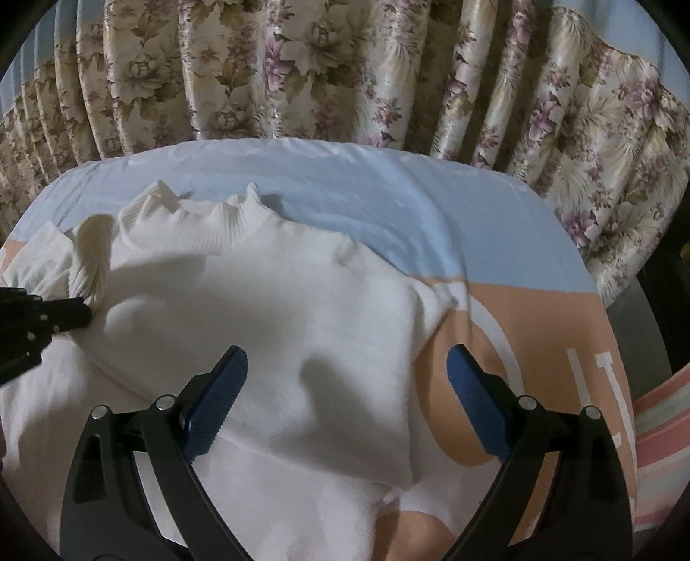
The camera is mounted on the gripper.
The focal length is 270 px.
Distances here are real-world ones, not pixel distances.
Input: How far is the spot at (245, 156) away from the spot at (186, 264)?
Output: 195 mm
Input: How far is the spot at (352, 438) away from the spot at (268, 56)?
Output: 553 mm
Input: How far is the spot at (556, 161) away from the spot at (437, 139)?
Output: 322 mm
